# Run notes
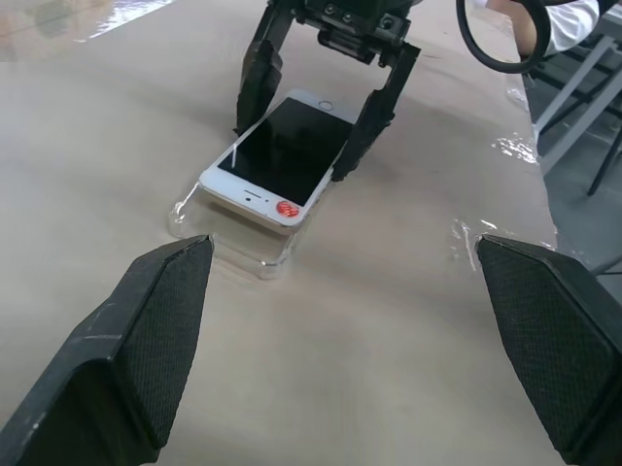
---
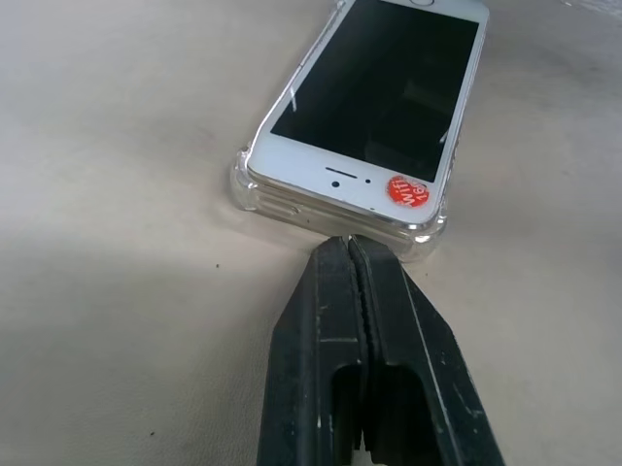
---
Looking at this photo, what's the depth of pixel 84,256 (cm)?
9.9 cm.
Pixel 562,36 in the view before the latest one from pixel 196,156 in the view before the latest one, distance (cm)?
113.6 cm.
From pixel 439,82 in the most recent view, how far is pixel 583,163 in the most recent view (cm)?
5.8 cm.
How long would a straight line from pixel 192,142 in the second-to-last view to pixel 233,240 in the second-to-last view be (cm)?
7.3 cm.
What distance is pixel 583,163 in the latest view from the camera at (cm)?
13.1 cm.
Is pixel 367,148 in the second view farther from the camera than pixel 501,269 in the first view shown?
Yes.
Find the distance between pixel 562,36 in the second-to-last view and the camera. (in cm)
96.7 cm.
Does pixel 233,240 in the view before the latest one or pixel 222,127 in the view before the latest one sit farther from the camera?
Pixel 222,127 in the view before the latest one.
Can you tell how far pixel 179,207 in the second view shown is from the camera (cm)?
11.0 cm.
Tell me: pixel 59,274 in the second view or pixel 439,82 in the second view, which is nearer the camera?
Pixel 59,274 in the second view.
